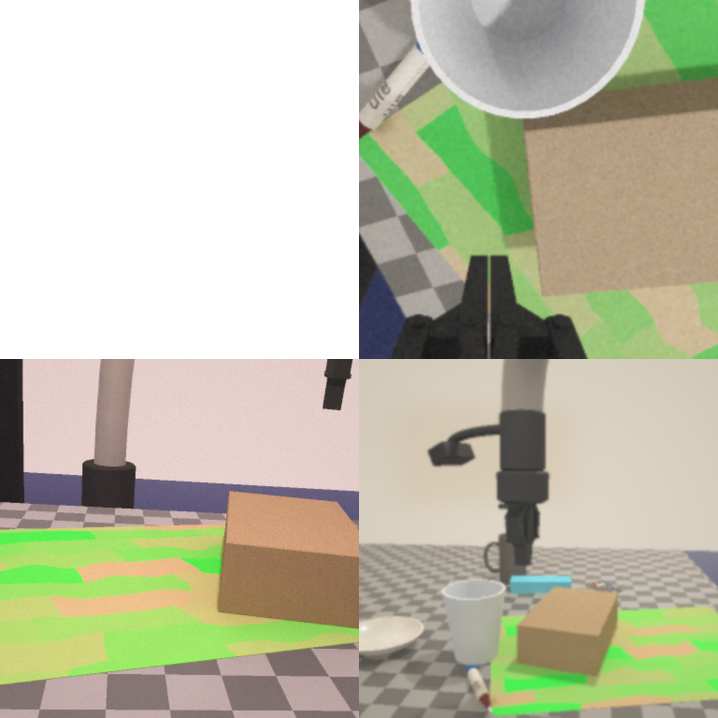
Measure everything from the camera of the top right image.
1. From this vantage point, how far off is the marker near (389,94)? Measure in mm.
268 mm
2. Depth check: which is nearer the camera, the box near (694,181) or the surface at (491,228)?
The box near (694,181)
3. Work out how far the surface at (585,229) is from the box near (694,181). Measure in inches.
2.7 in
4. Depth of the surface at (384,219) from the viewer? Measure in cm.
32.6 cm
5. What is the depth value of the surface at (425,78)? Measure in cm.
28.0 cm
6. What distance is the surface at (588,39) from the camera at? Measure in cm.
21.3 cm
